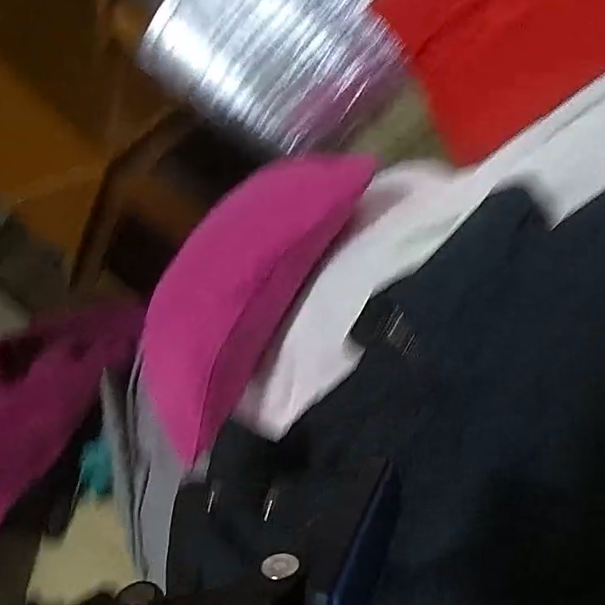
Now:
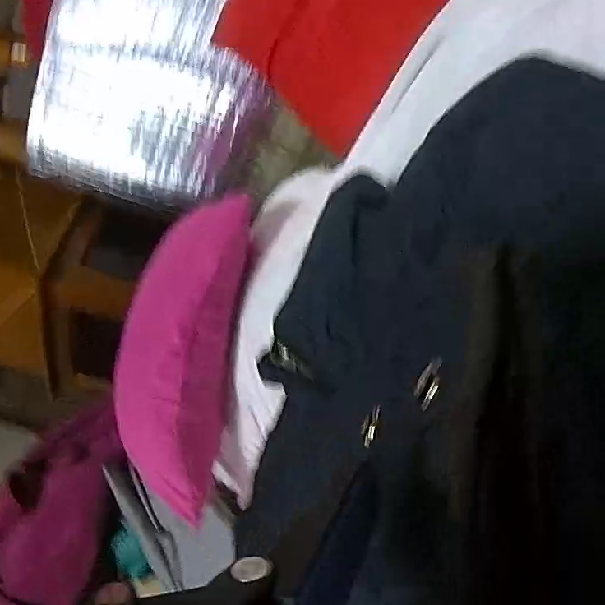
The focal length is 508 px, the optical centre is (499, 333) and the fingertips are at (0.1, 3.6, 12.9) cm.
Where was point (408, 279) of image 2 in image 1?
[567, 300]
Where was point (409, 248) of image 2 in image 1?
[578, 271]
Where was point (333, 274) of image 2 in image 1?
[478, 270]
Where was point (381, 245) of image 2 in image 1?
[542, 259]
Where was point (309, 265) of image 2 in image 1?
[447, 254]
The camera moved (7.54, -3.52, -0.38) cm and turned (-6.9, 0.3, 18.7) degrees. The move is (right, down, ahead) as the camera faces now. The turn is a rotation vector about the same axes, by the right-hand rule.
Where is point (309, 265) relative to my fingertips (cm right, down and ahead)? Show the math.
Same point in image 1: (447, 254)
Lens distortion: too large to triangulate
Depth ~ 33.8 cm
Right of the camera ~ -13.4 cm
Down from the camera ~ -4.8 cm
Offset = (right, down, depth) - fingertips = (-13.4, -4.8, 33.8) - (0.1, 3.6, 12.9) = (-13.5, -8.4, 20.9) cm
Would closing now pinch that exact spot? no
